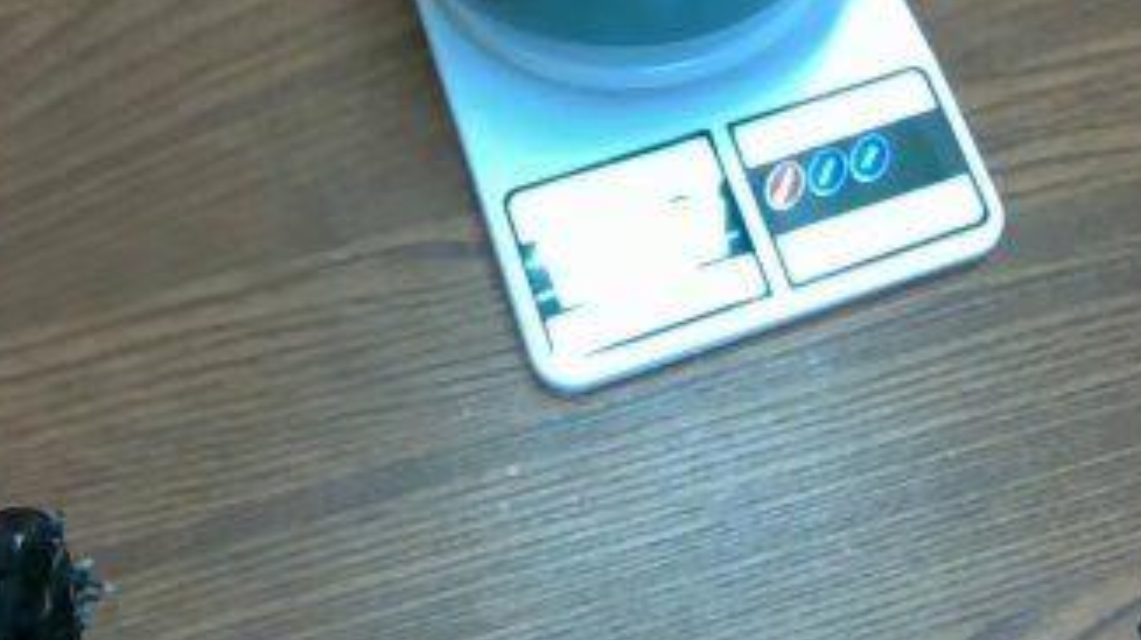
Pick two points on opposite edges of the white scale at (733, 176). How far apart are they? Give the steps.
Actual size ≈ 15.1 cm
Edge pixels: (475, 175), (916, 28)
Apparent size = √((916 - 475)² + (175 - 28)²) = 465 px
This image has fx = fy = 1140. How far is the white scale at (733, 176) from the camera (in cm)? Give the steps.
Distance from the camera = focal length × actual size / apparent size = 1140 × 15.1 / 465 = 37.0 cm
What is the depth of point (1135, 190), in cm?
37.3
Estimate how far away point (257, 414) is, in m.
0.34
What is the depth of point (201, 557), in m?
0.32
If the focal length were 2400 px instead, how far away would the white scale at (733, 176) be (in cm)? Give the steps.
Distance from the camera = focal length × actual size / apparent size = 2400 × 15.1 / 465 = 77.9 cm
